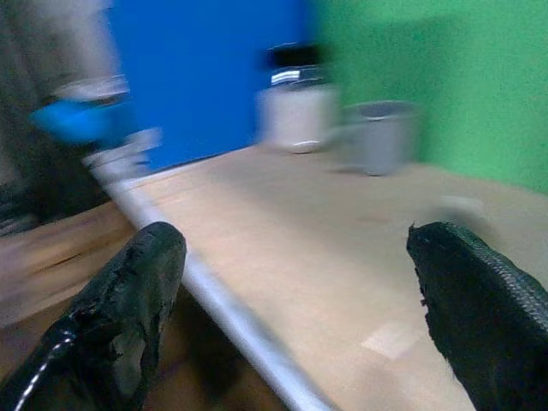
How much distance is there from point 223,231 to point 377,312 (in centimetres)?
18.0

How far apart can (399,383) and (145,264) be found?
183 millimetres

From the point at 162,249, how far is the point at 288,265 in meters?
0.228

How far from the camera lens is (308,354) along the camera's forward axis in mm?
221

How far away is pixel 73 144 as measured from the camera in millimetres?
741

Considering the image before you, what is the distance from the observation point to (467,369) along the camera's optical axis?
75mm

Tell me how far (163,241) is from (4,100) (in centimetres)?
106.0

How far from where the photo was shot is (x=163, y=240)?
8.8cm

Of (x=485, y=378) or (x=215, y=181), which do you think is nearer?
(x=485, y=378)

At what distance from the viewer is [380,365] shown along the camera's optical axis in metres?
0.211

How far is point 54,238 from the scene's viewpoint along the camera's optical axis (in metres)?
0.811

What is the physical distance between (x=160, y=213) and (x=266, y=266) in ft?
0.585

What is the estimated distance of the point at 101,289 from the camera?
0.065 metres

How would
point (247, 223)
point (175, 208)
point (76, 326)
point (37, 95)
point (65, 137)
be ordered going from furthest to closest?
1. point (37, 95)
2. point (65, 137)
3. point (175, 208)
4. point (247, 223)
5. point (76, 326)

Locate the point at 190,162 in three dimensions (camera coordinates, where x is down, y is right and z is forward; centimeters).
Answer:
(-6.8, -14.1, 58.1)

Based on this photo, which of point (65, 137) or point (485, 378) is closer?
point (485, 378)

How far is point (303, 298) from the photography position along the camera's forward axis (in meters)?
0.266

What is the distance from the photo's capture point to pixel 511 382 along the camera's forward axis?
0.203 feet

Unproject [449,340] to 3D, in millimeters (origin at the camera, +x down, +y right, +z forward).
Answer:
(32, 41, 81)

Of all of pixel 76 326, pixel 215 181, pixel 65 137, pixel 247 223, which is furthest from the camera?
pixel 65 137

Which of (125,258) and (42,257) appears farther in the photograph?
(42,257)

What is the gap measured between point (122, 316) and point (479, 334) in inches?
2.73

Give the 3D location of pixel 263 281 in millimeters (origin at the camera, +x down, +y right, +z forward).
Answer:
(65, -10, 289)
